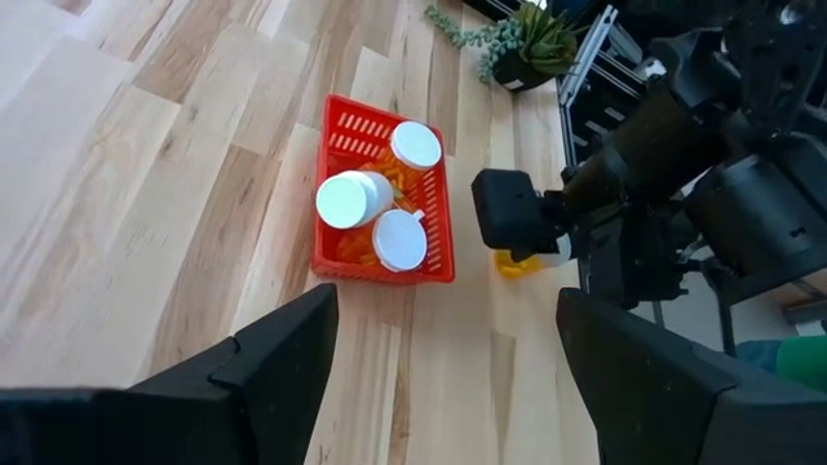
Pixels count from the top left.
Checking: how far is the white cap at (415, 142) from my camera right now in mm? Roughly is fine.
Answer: It's roughly 355 millimeters from the lens.
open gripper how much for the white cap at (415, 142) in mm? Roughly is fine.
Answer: Something like 46 millimeters.
